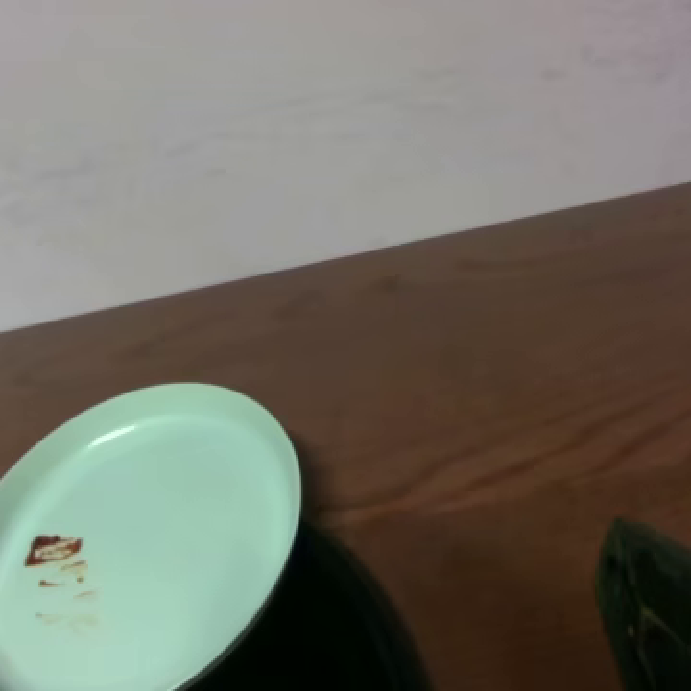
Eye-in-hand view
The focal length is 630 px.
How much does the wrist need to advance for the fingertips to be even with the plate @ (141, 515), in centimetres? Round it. 18 centimeters in the pointing direction.
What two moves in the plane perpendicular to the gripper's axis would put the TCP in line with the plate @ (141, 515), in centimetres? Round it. You'd move 7 centimeters left and 14 centimeters down.
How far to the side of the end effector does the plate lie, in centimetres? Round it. Looks like 7 centimeters left.
